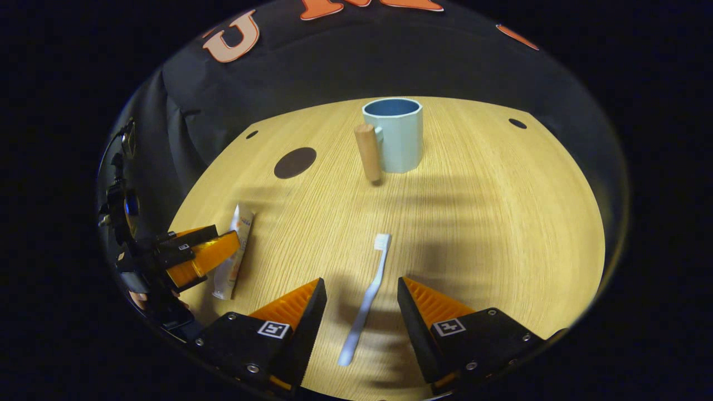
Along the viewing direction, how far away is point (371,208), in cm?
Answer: 21.9 cm.
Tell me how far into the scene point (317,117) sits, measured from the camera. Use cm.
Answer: Estimated at 45.6 cm.
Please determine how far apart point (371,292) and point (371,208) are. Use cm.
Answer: My estimate is 11.2 cm.
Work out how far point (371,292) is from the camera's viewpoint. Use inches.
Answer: Point (371,292) sits about 6.1 in away.
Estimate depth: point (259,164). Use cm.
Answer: Roughly 36.3 cm from the viewpoint.
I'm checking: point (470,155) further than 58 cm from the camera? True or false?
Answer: False
